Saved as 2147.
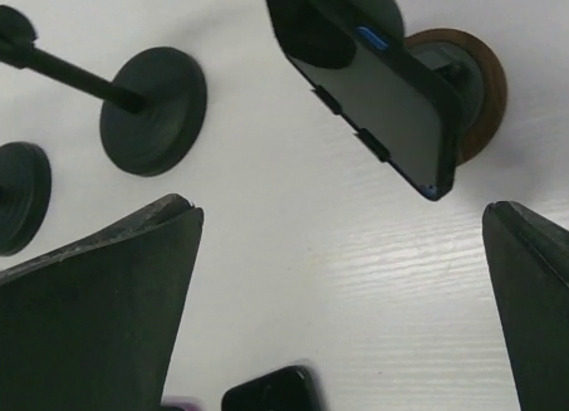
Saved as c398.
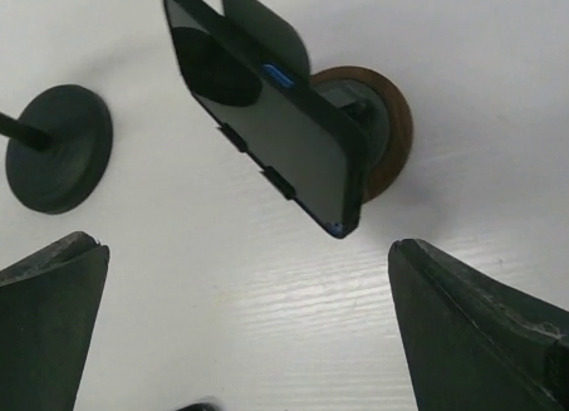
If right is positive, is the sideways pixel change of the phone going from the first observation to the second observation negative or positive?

Negative

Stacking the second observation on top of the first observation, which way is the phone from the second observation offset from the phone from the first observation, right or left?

Left

